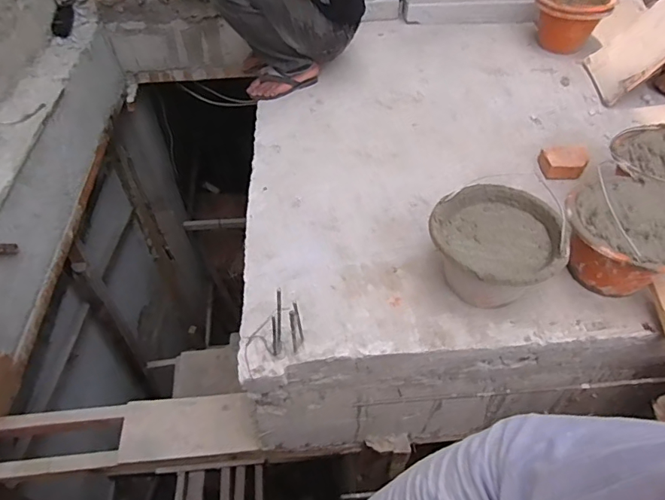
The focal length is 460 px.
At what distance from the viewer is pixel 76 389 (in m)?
1.911

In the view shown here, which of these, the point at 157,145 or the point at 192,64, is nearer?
the point at 192,64

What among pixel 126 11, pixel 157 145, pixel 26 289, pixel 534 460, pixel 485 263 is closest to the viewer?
pixel 534 460

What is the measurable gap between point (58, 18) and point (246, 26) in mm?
1216

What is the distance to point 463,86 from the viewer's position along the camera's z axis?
1.513 metres

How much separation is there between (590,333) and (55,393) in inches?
70.90

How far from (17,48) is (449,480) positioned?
2.098m

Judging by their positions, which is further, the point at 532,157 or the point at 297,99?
the point at 297,99

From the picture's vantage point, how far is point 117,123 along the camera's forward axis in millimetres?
2261

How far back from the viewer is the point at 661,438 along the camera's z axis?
0.246 meters

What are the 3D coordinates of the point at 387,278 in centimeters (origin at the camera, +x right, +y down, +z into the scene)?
(12.1, 6.1, 100.0)

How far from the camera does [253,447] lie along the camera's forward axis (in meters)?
1.188

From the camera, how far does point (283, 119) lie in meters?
1.408

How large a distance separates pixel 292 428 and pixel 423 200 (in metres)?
0.644

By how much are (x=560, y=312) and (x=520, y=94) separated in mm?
834

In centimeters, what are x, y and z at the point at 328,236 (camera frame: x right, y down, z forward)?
(-1.0, -3.3, 110.2)

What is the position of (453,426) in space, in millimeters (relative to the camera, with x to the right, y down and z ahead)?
(299, 437, 1137)

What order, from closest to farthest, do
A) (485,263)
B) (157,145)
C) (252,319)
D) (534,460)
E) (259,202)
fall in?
(534,460) → (485,263) → (252,319) → (259,202) → (157,145)

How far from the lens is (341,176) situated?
1227 mm

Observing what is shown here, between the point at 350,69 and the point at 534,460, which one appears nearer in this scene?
the point at 534,460

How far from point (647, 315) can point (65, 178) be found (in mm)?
1832

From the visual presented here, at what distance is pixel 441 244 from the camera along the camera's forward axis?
2.868ft

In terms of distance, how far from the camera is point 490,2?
1.762 m
